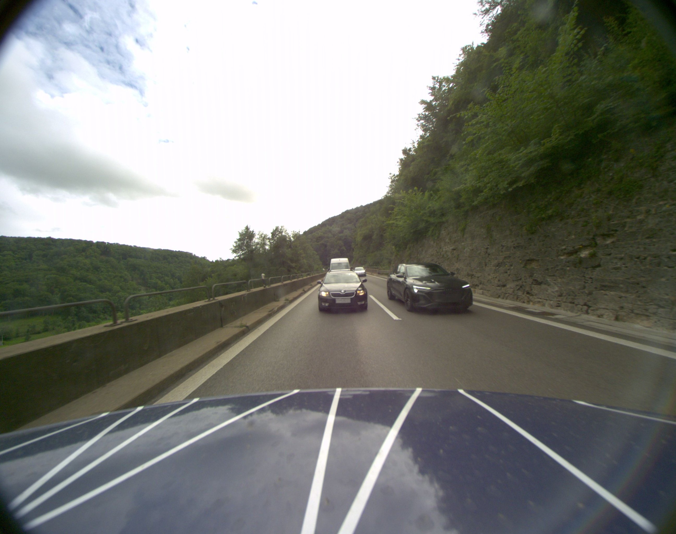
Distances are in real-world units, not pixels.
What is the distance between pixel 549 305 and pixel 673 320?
2620 millimetres

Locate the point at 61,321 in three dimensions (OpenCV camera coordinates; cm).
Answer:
(-333, 62, 285)

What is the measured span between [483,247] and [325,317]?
8302 mm

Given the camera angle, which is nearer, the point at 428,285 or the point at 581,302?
the point at 581,302

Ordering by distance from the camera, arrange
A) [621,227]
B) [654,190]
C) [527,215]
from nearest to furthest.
1. [654,190]
2. [621,227]
3. [527,215]

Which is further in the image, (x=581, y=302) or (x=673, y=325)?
(x=581, y=302)

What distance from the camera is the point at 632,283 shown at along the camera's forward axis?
206 inches

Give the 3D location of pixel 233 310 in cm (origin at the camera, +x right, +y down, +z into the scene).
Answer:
(-305, 117, 686)

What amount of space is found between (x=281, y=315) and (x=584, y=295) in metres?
8.95

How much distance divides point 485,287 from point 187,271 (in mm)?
76578

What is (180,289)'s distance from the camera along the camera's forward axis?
6887 centimetres

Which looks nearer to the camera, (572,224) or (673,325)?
(673,325)

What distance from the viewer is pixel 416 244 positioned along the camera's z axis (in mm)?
22369

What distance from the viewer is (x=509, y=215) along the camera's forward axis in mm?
9812

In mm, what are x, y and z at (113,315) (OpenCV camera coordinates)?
(-3244, 660, 3411)

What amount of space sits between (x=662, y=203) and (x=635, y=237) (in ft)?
2.54

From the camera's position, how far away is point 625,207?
572 centimetres

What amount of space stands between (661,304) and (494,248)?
585 cm

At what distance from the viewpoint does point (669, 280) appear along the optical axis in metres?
4.67

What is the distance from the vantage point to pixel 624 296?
5.32 metres

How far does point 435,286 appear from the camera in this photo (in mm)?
8756

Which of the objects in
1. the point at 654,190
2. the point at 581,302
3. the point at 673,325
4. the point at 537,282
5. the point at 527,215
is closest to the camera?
the point at 673,325

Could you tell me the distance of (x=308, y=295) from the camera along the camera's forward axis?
14964 millimetres
